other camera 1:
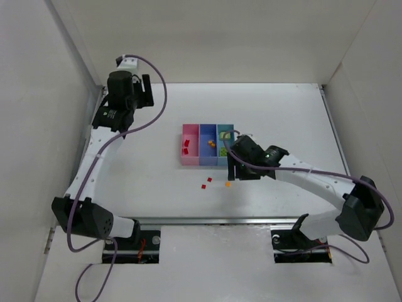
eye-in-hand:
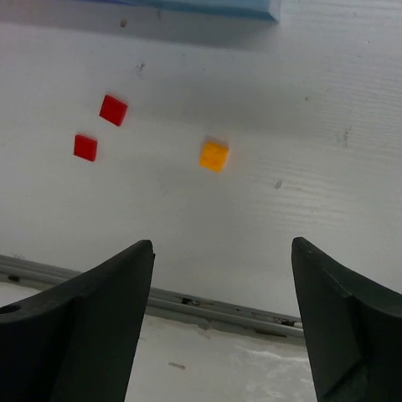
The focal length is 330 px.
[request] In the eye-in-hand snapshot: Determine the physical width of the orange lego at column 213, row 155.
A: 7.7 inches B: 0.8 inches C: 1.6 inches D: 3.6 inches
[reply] B: 0.8 inches
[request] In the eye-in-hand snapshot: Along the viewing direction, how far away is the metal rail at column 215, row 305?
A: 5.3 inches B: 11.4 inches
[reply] B: 11.4 inches
